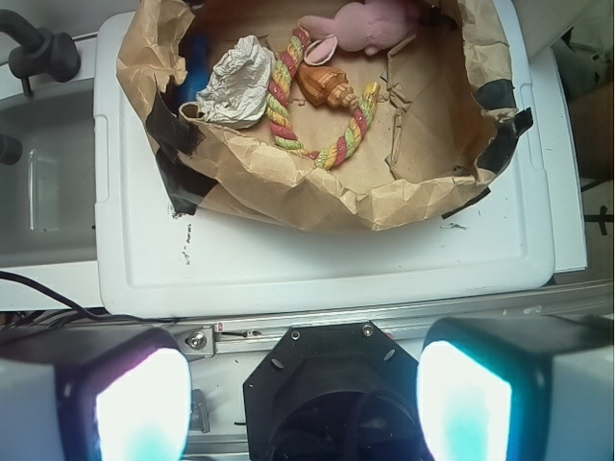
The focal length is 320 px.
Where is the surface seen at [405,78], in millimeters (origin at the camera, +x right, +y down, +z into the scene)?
(105, -144, 284)

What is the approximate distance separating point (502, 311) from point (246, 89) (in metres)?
0.32

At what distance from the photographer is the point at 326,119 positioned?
292 millimetres

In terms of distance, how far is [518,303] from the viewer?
30.3cm

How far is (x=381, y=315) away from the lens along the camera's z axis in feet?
1.00

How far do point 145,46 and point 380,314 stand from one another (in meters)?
0.29

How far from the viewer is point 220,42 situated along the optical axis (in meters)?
0.29

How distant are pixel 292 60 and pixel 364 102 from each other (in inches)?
2.92

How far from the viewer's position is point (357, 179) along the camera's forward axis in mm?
291

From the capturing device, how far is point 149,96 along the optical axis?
0.648 ft

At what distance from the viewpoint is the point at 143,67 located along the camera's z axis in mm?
199

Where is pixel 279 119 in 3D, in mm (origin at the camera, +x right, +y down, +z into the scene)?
(-11, -99, 269)

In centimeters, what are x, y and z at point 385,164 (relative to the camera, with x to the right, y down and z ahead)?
(8.6, -6.5, 29.1)

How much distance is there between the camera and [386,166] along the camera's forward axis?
0.955ft

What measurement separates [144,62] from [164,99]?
2.9 cm

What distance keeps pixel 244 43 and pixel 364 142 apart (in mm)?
134

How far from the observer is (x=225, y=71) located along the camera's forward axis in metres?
0.25

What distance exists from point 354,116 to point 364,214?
0.13 m
